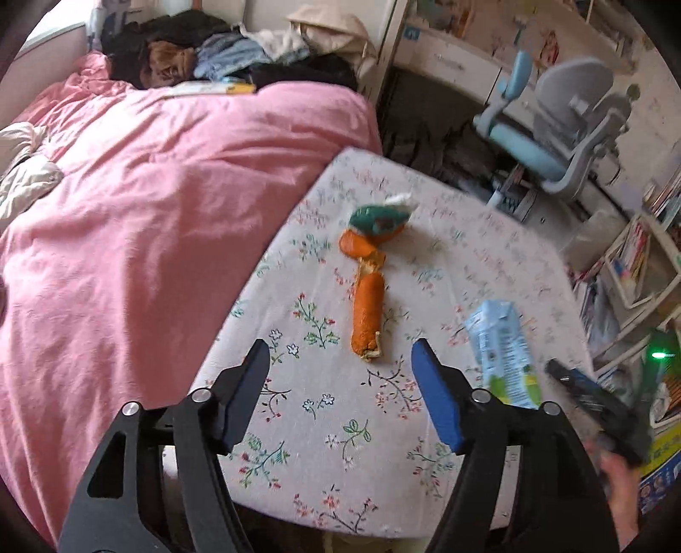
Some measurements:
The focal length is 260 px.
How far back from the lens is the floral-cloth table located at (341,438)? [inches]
Close to 6.3 in.
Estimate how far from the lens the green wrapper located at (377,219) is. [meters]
0.257 m or so.
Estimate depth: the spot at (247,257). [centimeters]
Estimated at 23.4 cm.
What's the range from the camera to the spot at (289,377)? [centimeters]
Roughly 17.9 cm from the viewpoint.
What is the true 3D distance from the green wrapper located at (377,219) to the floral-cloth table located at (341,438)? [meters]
That's roughly 0.200 m.
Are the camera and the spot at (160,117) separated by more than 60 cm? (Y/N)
N
